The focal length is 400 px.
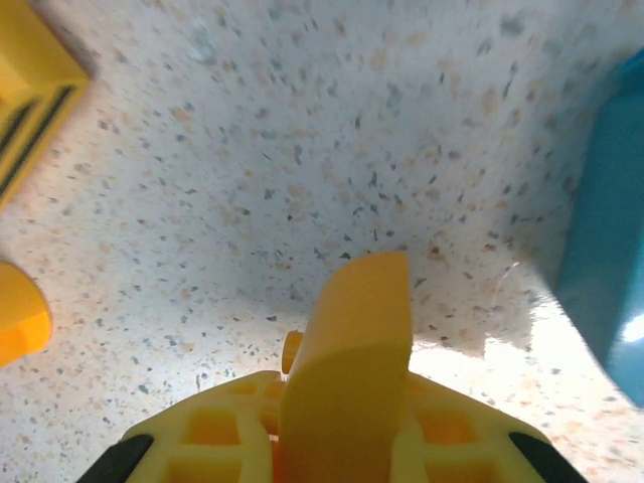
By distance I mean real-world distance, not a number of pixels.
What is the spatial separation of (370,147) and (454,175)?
0.069 feet

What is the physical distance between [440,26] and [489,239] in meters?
0.049

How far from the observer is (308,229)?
10.7cm

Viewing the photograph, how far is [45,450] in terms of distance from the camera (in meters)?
0.170

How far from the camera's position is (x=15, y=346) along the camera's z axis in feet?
0.456

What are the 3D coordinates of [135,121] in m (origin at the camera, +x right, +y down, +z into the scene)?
(-0.054, -0.036, 0.112)

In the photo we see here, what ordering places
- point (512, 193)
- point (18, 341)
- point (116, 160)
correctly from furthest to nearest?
point (18, 341) > point (116, 160) > point (512, 193)

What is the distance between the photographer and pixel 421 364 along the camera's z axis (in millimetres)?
109

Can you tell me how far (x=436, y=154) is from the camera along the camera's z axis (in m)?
0.092

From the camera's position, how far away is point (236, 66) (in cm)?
9.9

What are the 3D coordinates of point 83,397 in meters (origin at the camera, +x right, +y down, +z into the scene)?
(-0.095, 0.060, 0.153)

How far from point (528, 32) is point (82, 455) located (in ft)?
0.697

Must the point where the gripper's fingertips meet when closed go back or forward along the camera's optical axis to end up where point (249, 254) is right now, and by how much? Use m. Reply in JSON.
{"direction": "forward", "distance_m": 0.021}

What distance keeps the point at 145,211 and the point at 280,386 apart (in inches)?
2.82

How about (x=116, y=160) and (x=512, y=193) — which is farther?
(x=116, y=160)

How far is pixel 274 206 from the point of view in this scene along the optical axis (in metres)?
0.107

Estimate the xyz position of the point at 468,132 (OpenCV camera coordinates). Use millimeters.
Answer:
(33, -26, 89)

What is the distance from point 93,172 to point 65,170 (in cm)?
1.1

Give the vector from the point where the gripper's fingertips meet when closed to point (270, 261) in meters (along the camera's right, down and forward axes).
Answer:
(-0.017, -0.030, 0.020)

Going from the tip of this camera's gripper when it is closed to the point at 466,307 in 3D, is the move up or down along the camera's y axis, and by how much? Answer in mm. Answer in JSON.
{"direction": "up", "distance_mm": 19}

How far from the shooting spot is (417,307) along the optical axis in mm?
104

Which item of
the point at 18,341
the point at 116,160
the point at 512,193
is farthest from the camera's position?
the point at 18,341

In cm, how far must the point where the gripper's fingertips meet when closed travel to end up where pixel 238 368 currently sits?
4.5

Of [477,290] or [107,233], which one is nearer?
[477,290]

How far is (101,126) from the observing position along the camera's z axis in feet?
0.379

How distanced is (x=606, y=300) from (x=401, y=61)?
6.4 cm

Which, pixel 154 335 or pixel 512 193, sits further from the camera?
pixel 154 335
